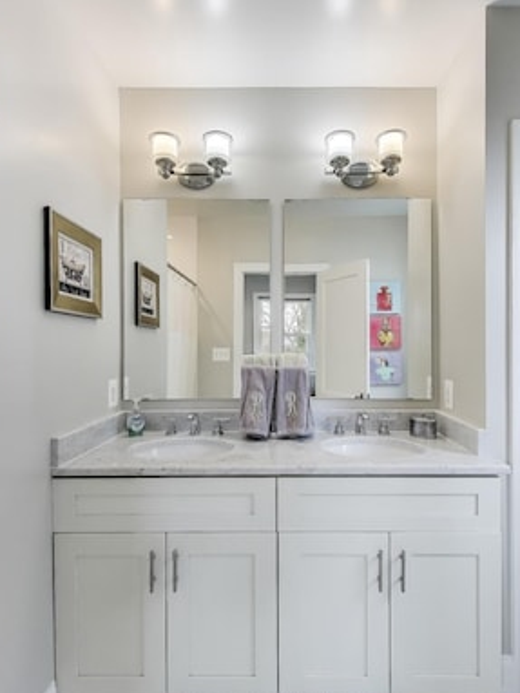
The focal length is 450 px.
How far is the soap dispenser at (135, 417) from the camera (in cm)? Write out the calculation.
Edge pixels: (136, 398), (136, 436)
Physical size ≈ 17.2 cm
Size in the image = 436 - 398 = 38 px
Distance = focal length * physical size / size in the image = 450 * 17.2 / 38 = 203.7 cm
